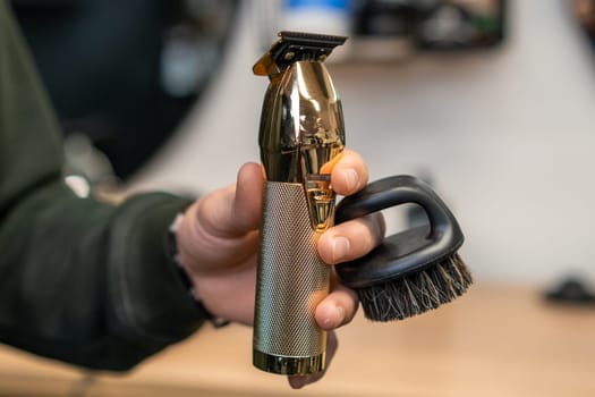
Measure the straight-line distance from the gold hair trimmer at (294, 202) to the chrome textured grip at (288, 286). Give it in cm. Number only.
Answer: 3.9
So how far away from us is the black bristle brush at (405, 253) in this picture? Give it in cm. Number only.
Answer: 51.9
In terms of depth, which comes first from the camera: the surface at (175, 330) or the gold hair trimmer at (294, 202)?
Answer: gold hair trimmer at (294, 202)
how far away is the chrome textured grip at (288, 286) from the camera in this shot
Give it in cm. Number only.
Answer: 51.3
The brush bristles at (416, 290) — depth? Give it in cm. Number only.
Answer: 52.6
